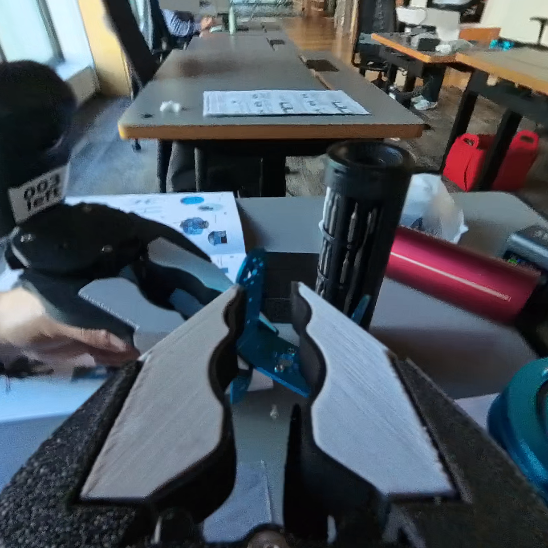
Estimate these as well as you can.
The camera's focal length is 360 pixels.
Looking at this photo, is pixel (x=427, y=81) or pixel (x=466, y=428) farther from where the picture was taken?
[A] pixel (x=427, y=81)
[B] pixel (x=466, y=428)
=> A
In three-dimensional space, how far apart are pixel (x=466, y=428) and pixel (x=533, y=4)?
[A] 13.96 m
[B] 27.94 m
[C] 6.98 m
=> C
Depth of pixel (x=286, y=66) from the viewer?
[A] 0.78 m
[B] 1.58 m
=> B
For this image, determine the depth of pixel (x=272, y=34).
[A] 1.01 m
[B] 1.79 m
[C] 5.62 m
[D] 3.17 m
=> D
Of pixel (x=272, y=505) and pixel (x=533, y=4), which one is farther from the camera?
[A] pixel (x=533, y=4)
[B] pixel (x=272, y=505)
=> A
